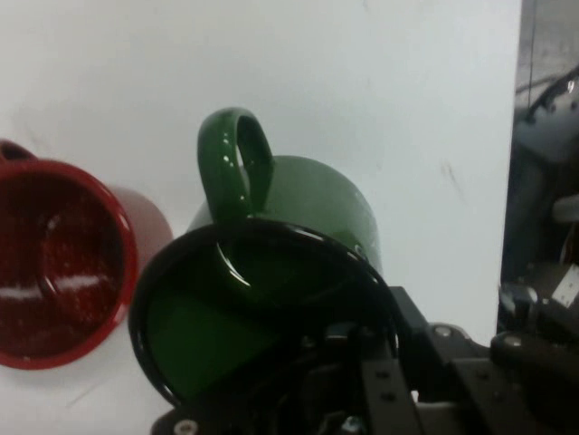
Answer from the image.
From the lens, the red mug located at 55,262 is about 35.8 cm away.
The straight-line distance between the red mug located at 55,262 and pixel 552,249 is 57.8 cm.
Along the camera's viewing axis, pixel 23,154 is 35.8 cm out.
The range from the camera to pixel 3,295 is 32.6 cm.
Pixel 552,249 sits 68.4 cm from the camera.
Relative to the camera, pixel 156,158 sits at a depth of 35.9 cm.
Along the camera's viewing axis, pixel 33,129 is 36.5 cm out.
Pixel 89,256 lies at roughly 35.8 cm from the camera.
